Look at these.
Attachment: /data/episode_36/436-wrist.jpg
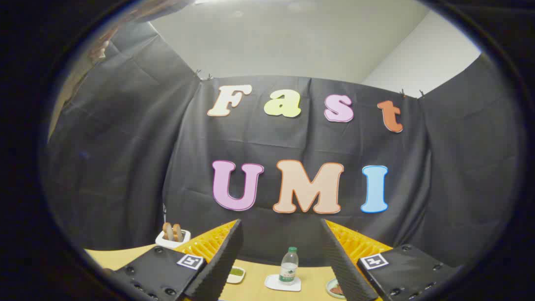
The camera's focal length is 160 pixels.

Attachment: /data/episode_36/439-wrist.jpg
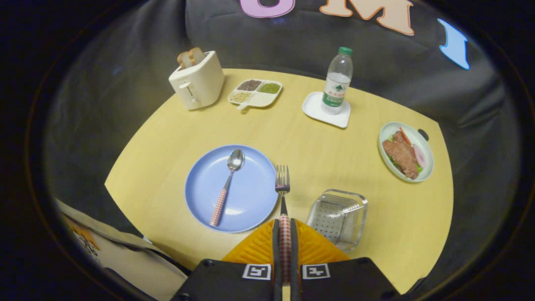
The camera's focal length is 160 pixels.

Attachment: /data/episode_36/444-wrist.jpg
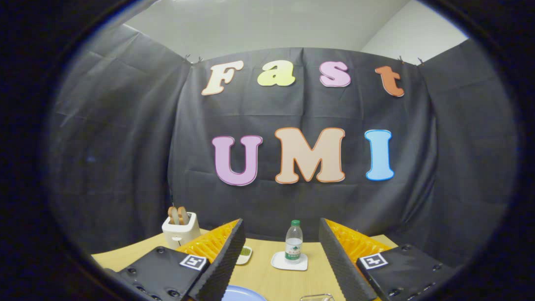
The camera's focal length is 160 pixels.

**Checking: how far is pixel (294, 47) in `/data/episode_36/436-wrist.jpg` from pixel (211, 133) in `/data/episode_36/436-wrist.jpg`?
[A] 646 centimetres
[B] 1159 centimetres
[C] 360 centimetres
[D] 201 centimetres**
D

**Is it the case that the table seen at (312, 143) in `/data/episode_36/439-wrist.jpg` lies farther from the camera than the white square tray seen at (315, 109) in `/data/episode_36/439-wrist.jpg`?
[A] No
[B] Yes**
A

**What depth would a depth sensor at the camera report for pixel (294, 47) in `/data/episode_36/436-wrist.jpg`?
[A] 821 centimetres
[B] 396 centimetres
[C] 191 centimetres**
C

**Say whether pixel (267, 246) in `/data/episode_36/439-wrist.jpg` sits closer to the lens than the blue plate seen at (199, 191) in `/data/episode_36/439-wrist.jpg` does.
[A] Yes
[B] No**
A

